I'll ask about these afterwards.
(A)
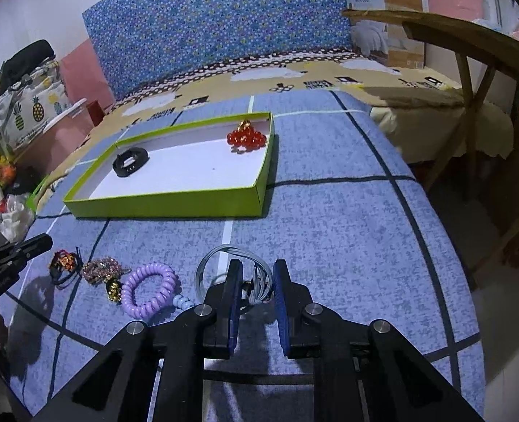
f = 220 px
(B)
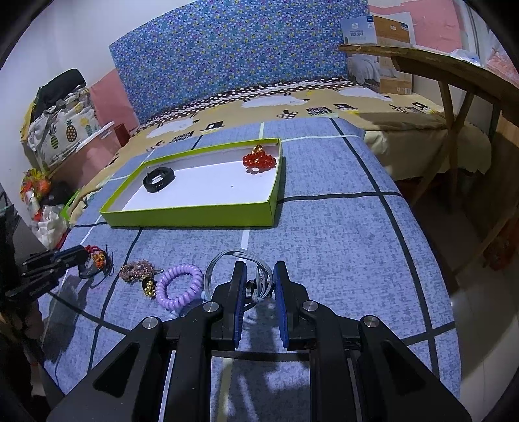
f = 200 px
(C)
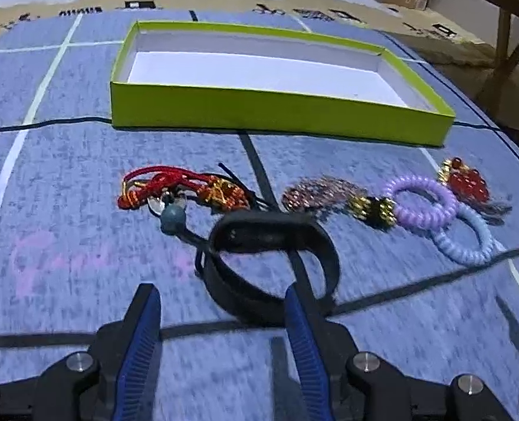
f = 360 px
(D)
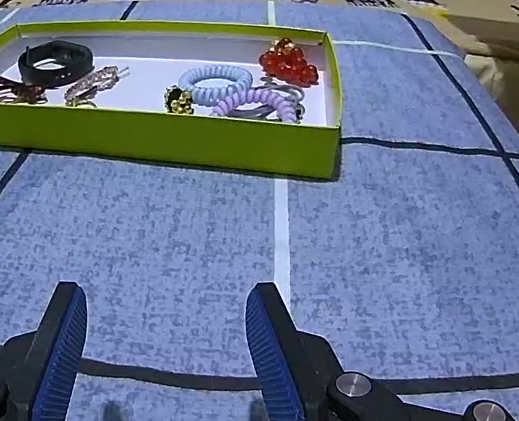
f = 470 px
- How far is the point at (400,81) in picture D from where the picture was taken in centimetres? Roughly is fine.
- 36 centimetres
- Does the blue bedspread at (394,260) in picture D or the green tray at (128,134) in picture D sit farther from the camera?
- the green tray
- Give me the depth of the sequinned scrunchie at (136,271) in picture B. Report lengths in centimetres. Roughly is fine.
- 18 centimetres
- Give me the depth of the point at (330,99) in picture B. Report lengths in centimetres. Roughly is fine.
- 78 centimetres
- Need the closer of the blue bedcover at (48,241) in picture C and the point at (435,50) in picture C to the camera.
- the blue bedcover at (48,241) in picture C
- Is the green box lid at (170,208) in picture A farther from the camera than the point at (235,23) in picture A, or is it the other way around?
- the point at (235,23) in picture A
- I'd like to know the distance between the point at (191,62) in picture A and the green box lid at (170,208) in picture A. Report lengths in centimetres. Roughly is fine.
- 138 centimetres
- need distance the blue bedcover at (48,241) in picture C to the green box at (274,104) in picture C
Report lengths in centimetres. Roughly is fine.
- 17 centimetres
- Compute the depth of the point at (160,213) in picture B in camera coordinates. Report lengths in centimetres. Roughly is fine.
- 22 centimetres
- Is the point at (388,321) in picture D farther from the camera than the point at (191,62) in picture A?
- nope
